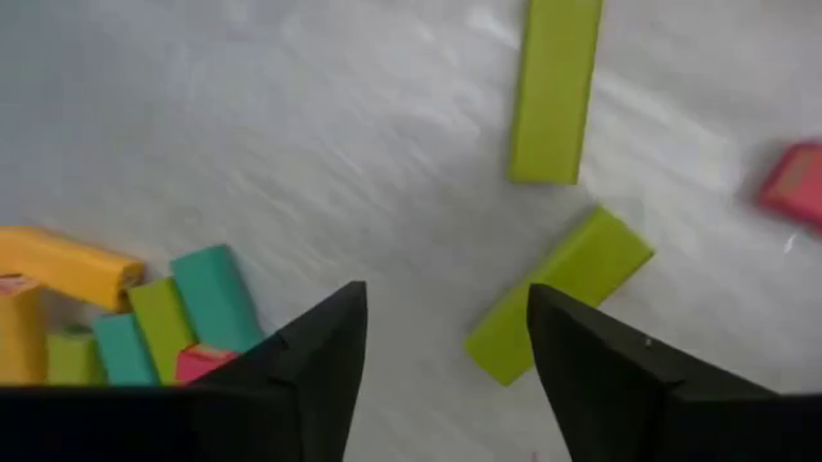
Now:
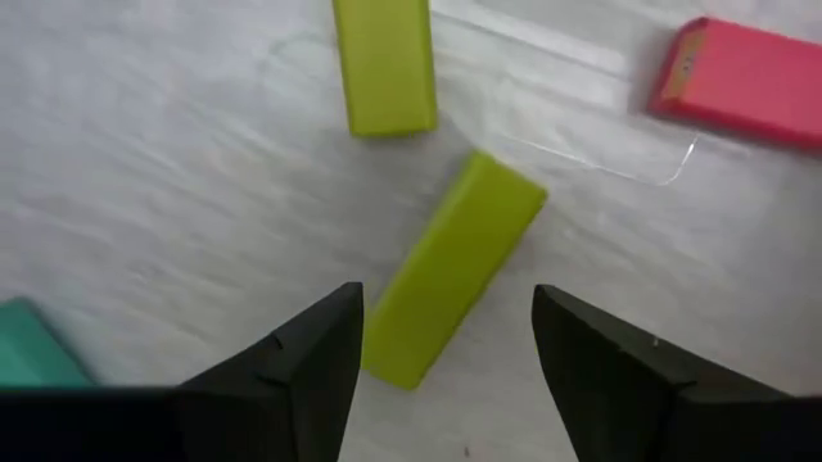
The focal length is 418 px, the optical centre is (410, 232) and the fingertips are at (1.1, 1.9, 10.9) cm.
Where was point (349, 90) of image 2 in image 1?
[516, 144]
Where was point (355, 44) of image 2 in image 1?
[529, 111]
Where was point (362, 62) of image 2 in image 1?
[531, 124]
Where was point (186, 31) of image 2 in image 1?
[407, 78]
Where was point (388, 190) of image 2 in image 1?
[520, 224]
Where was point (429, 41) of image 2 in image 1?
[585, 117]
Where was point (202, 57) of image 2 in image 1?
[407, 99]
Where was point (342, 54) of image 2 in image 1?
[515, 116]
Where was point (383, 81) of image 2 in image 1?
[544, 142]
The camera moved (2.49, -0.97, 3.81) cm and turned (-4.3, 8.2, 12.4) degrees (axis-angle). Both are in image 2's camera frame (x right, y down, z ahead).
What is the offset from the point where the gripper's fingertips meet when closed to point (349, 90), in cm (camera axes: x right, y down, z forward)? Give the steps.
In image 1: (516, 144)
Lens distortion: small
Without the rotation = (516, 144) rotated by (4.3, -8.2, -12.4) degrees = (432, 99)
Disparity in x = 432 - 349 = 83 px
Pixels from centre = 432 - 410 = 22 px
Depth = (focal length × move right - pixels from centre × move ahead) / disparity = (418 × 2.49 - 22 × 3.81) / 83 = (1040.82 - 83.82) / 83 = 957 / 83 = 11.5 cm
Right of the camera = (x - centre x) × depth / focal length = (349 - 410) × 11.5 / 418 = -1.7 cm
Down from the camera = (y - centre y) × depth / focal length = (90 - 232) × 11.5 / 418 = -3.9 cm
Offset = (right, down, depth) - fingertips = (-1.7, -3.9, 11.5) - (1.1, 1.9, 10.9) = (-2.8, -5.8, 0.6) cm
If I closed now, would that point be between the fingertips? no
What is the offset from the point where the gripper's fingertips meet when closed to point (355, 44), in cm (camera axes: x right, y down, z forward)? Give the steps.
In image 1: (529, 111)
Lens distortion: small
Without the rotation = (529, 111) rotated by (4.3, -8.2, -12.4) degrees = (437, 63)
Disparity in x = 437 - 355 = 82 px
Pixels from centre = 437 - 410 = 27 px
Depth = (focal length × move right - pixels from centre × move ahead) / disparity = (418 × 2.49 - 27 × 3.81) / 82 = (1040.82 - 102.87) / 82 = 937.95 / 82 = 11.4 cm
Right of the camera = (x - centre x) × depth / focal length = (355 - 410) × 11.4 / 418 = -1.5 cm
Down from the camera = (y - centre y) × depth / focal length = (44 - 232) × 11.4 / 418 = -5.1 cm
Offset = (right, down, depth) - fingertips = (-1.5, -5.1, 11.4) - (1.1, 1.9, 10.9) = (-2.6, -7.0, 0.5) cm
If I closed now, would that point be between the fingertips? no
